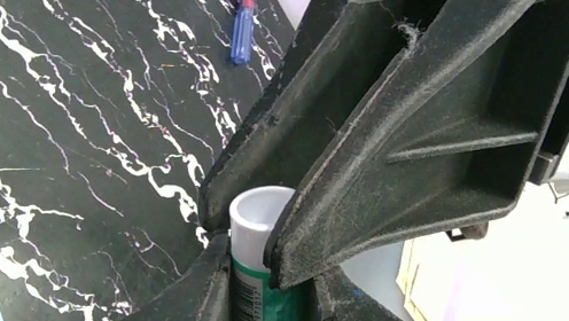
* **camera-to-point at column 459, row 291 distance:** 1.047 meters
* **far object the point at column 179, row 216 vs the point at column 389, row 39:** The point at column 179, row 216
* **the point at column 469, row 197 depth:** 0.139 meters
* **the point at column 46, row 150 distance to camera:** 0.376 meters
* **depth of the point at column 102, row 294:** 0.386 meters
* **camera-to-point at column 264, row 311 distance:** 0.116 meters
